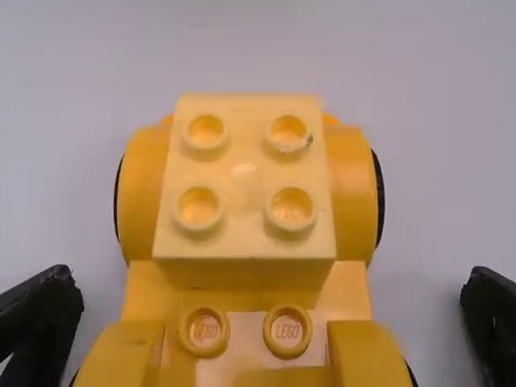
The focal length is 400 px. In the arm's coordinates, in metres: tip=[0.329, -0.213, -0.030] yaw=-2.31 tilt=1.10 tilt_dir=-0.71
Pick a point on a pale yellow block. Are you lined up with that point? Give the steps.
Pale yellow block: at (233, 156)
Spot straight below the gripper: (268, 290)
Gap right in the picture ≈ -0.005 m
Gap up in the picture ≈ 0.016 m
Picture right, in the arm's axes = (cos(yaw), sin(yaw)) = (cos(-2.31), sin(-2.31)) = (-0.674, -0.739)
Picture up, in the arm's axes = (-sin(yaw), cos(yaw)) = (0.739, -0.674)
Move = gap right × picture right + gap up × picture up = -0.005 × (-0.674, -0.739) + 0.016 × (0.739, -0.674) = (0.015, -0.007) m
Target = tip + move = (0.329, -0.213) + (0.015, -0.007) = (0.344, -0.220) m
Length of the move = √(0.015² + (-0.007)²) = 0.017 m
Lined up (within 0.02 m)? 0.017 < 0.02, so yes
